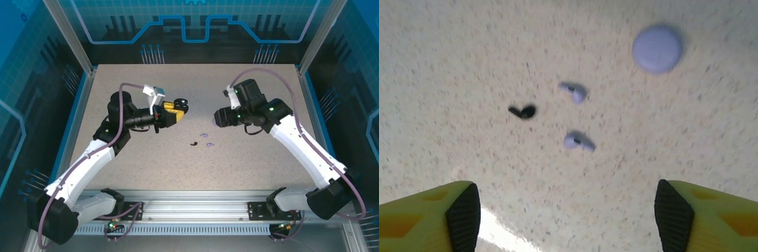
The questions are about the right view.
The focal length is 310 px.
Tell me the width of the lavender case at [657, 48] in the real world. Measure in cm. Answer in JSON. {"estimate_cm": 4.9}
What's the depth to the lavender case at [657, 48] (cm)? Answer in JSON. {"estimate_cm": 30.6}
